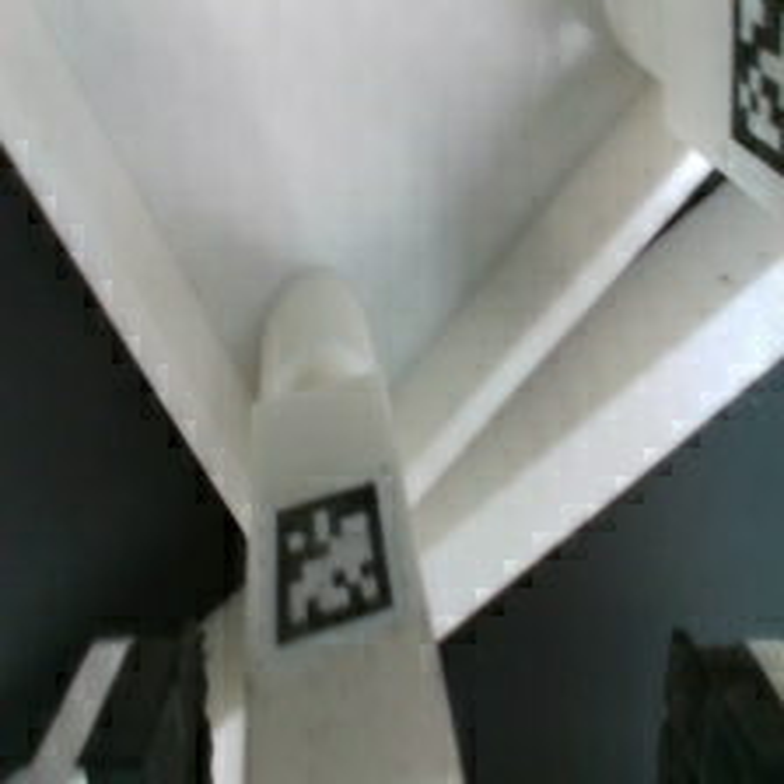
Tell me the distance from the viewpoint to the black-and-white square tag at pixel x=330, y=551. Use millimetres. about 102 millimetres
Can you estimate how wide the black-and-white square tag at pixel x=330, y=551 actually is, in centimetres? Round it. about 2 centimetres
